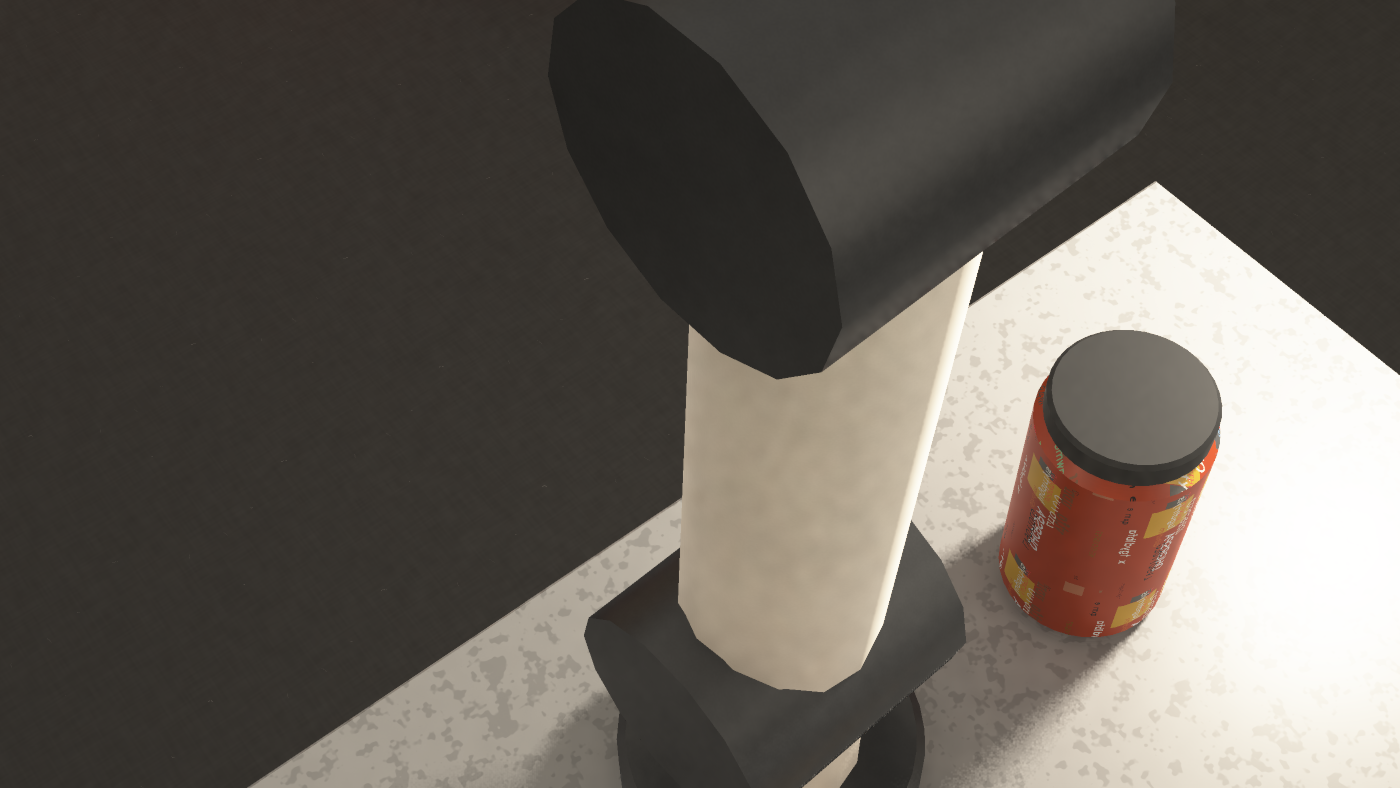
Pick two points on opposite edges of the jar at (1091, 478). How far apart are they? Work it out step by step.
True span ≈ 7.7 cm
Endpoints: (1020, 461), (1196, 505)
Span in pixels = √((1196 − 1020)² + (505 − 461)²) = 181 px
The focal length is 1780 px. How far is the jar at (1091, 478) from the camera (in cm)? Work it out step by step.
Depth = focal length × true span ÷ span in pixels = 1780 × 7.7 ÷ 181 = 75.7 cm
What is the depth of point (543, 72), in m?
2.264
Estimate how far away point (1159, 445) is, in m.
0.740
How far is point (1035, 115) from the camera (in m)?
0.407
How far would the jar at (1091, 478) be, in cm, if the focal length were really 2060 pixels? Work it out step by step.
Depth = focal length × true span ÷ span in pixels = 2060 × 7.7 ÷ 181 = 87.6 cm
